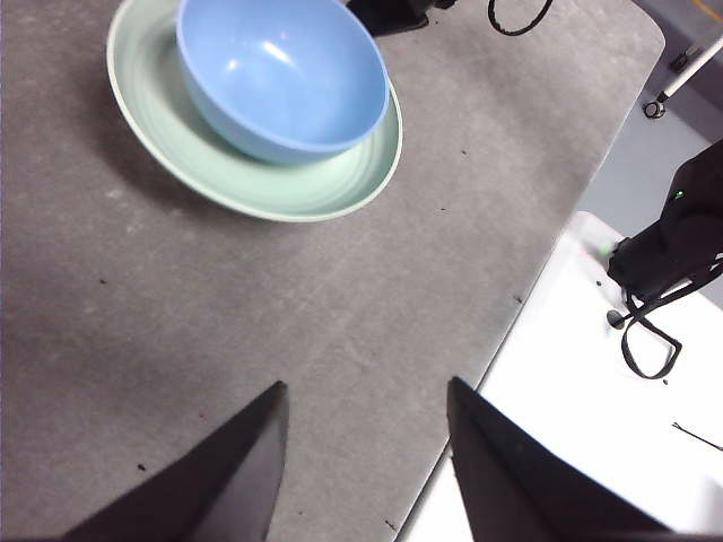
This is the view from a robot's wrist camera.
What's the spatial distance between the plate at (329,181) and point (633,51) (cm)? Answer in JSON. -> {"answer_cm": 56.4}
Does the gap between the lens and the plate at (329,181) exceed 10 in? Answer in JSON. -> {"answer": true}
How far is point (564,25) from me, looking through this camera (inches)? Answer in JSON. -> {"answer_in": 27.3}
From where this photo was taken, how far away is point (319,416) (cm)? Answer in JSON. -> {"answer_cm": 34.8}
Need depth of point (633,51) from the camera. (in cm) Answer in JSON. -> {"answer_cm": 73.3}
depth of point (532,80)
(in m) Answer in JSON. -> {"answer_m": 0.612}
